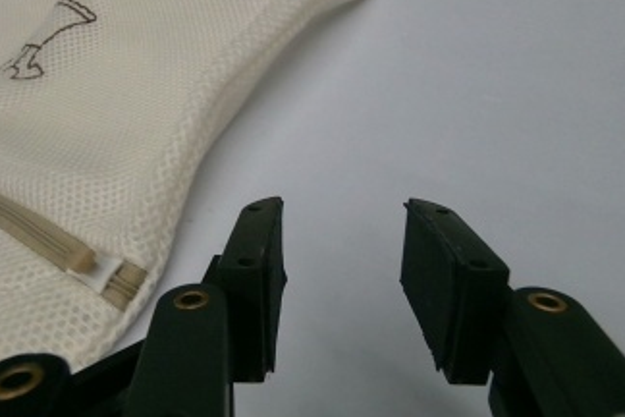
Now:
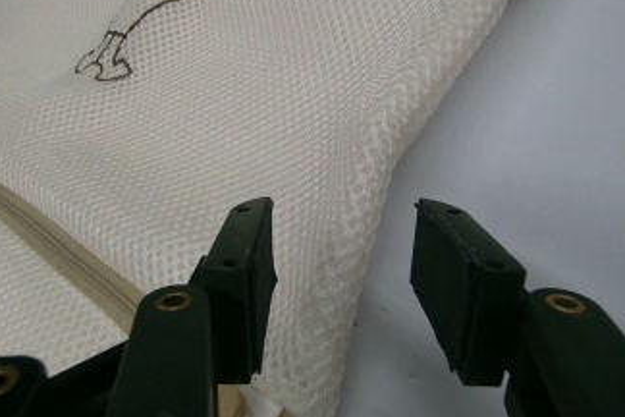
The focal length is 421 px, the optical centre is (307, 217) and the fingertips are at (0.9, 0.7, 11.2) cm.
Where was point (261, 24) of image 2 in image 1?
[149, 39]
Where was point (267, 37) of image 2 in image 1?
[153, 48]
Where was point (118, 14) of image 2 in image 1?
[35, 32]
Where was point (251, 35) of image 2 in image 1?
[142, 47]
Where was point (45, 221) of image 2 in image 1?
out of view
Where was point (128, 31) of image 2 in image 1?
[42, 44]
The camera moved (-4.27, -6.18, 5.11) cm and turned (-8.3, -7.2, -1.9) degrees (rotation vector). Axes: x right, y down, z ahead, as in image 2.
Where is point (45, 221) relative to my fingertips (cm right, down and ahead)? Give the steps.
Same point in image 1: out of view, so can't triangulate
Depth by eye ≈ 18.1 cm
Right of the camera ≈ -11.4 cm
Down from the camera ≈ 0.1 cm
From the fingertips = (right, down, depth) - fingertips = (-11.4, 0.1, 18.1) - (0.9, 0.7, 11.2) = (-12.3, -0.6, 6.9) cm
Between the fingers? no
